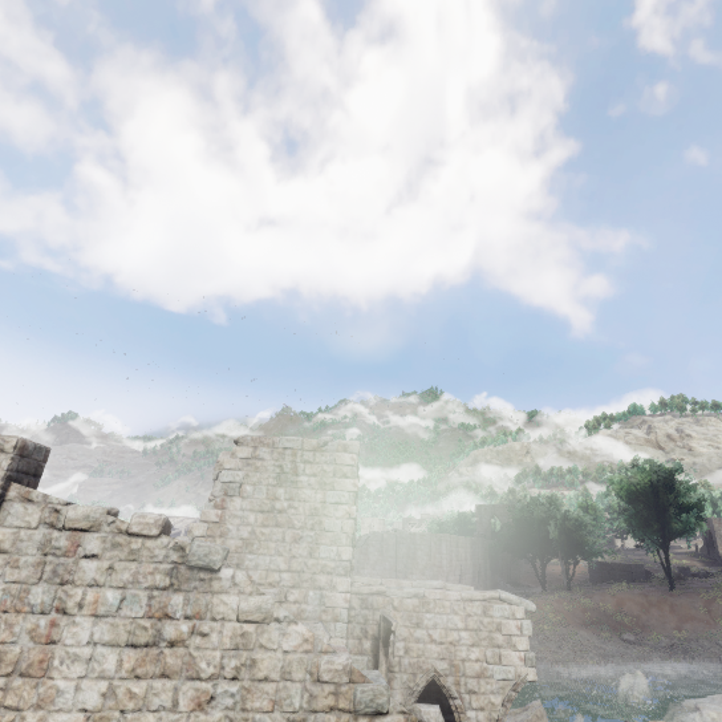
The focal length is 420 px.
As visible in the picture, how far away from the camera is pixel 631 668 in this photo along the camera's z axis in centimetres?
2970

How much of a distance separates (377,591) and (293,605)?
2787mm

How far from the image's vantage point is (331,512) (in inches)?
535

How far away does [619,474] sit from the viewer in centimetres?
4214

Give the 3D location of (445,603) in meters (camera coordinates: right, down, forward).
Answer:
(2.78, 8.01, 13.55)

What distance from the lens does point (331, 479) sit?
14.0 meters

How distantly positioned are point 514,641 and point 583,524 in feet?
128

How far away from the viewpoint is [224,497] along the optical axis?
13781 millimetres

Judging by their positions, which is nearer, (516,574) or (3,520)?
(3,520)

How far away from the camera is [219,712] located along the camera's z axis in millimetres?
7591

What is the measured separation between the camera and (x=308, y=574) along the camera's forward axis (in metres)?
12.9

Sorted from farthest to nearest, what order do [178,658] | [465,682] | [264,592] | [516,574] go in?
[516,574], [465,682], [264,592], [178,658]

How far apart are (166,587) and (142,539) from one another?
1.05m

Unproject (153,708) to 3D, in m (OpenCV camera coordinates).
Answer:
(-3.68, 6.23, 7.47)

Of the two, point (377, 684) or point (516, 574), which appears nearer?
point (377, 684)

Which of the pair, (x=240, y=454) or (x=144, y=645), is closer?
(x=144, y=645)

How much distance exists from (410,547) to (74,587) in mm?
35392

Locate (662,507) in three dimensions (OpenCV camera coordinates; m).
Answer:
(29.68, 14.67, 40.33)

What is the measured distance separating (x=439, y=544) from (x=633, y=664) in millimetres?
16178

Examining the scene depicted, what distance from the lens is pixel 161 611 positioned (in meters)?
8.07

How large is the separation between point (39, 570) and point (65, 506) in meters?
1.16

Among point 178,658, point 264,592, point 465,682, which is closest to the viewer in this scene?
point 178,658

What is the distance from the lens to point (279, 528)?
13.4m
